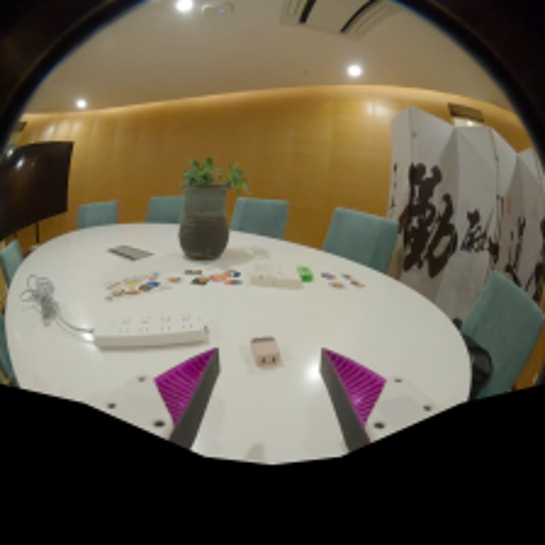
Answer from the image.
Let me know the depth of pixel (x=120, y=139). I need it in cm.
About 213.4 cm.
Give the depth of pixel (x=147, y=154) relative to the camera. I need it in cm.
The depth is 246.8 cm.
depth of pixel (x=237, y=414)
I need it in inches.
I'd say 9.0 in.
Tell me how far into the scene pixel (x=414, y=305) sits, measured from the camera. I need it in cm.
Roughly 56.2 cm.
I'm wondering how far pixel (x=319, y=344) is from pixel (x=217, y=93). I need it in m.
I'd say 3.665 m.
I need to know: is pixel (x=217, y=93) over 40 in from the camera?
yep
